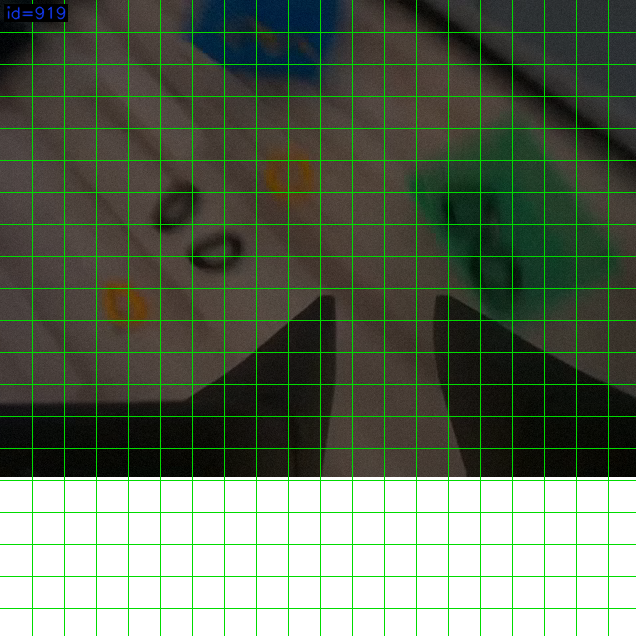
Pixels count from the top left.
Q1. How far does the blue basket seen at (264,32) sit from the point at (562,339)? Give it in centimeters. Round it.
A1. 43

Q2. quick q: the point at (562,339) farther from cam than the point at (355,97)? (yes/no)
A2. no

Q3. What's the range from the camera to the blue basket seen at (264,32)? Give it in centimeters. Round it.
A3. 47

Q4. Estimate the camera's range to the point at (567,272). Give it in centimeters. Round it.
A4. 37

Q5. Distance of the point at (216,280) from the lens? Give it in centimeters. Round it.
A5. 45

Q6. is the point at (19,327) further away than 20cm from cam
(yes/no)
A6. yes

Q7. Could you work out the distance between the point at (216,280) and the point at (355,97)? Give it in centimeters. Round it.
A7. 24

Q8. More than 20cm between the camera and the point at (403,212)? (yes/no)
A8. yes

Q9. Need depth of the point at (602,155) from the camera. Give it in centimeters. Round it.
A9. 39

